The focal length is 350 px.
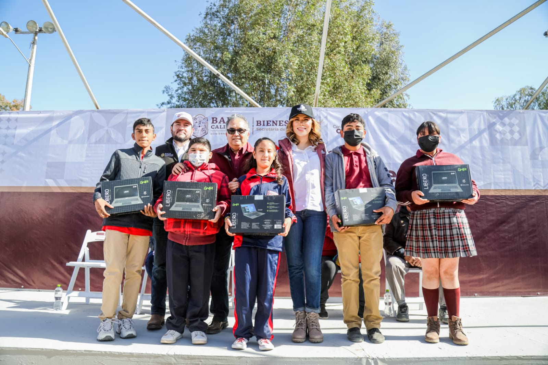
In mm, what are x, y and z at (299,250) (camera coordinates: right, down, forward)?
(214, 568, 2947)

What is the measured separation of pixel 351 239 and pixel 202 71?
1248 cm

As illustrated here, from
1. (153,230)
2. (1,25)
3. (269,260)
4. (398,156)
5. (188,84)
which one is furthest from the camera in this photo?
(188,84)

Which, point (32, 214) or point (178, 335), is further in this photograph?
point (32, 214)

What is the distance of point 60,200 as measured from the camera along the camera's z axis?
5090mm

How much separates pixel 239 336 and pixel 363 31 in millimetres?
17138

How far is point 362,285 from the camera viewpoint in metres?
3.10

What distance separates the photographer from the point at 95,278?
5.02 meters

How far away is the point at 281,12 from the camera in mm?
13586

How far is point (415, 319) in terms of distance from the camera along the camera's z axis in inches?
146

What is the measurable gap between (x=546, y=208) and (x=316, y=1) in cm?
1192

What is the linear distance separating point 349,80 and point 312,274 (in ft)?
41.5

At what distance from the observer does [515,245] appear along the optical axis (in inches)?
193

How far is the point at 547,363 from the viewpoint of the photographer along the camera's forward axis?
2428 mm

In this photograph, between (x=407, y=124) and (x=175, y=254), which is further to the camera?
(x=407, y=124)

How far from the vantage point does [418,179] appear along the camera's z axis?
2.92 m

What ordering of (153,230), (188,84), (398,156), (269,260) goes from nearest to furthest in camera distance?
(269,260), (153,230), (398,156), (188,84)

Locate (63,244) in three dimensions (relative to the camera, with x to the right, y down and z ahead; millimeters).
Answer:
(-3032, 902, 5062)

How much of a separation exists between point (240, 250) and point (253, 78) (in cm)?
1102

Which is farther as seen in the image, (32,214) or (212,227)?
(32,214)

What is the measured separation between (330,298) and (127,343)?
2287mm

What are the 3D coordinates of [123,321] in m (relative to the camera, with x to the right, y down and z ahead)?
(-1.26, 1.16, 2.92)

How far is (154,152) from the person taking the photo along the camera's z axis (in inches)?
155
